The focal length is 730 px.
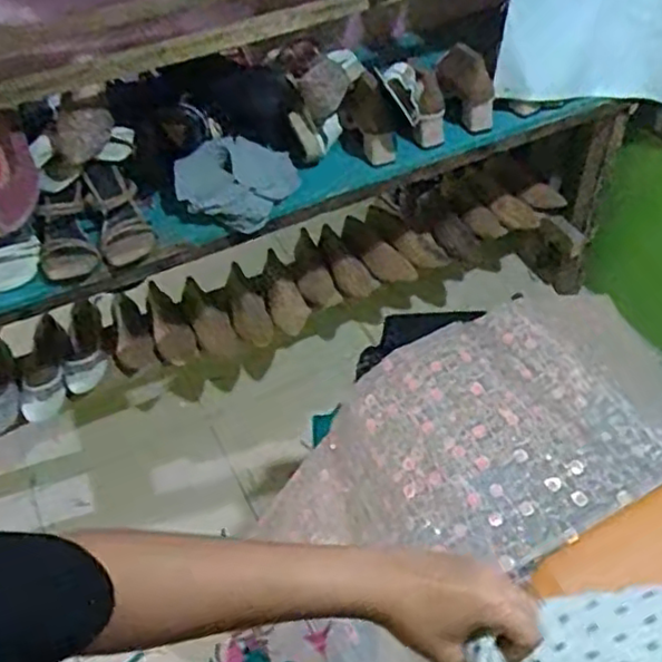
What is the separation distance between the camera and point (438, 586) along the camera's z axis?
0.452 meters

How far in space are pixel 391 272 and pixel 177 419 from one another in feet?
1.939

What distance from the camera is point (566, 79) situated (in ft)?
4.355

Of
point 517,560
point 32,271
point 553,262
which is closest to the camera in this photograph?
point 517,560

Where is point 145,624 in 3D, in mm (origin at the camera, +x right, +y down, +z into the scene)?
(-108, 171, 425)

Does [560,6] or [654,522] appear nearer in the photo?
[654,522]

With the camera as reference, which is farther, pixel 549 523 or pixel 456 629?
pixel 549 523

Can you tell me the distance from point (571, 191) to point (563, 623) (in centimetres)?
147.5

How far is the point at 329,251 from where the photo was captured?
176.2cm

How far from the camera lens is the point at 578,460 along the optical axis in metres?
0.861

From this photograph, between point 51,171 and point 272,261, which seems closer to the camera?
point 51,171

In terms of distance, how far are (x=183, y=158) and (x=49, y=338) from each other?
513mm

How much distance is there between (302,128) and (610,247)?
0.868m

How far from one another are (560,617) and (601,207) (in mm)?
1341

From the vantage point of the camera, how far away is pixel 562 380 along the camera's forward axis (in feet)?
3.042

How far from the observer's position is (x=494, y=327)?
0.975 metres

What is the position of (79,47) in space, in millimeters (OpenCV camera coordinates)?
(-417, -471, 1231)

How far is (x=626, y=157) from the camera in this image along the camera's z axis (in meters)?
1.585

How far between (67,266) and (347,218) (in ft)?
2.547

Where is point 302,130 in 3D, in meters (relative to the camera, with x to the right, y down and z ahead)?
(-0.048, -0.340, 1.246)

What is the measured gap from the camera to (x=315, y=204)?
4.238 ft

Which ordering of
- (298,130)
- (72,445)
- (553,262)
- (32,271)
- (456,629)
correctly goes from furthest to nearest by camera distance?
(553,262)
(72,445)
(298,130)
(32,271)
(456,629)

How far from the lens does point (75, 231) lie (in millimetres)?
1169
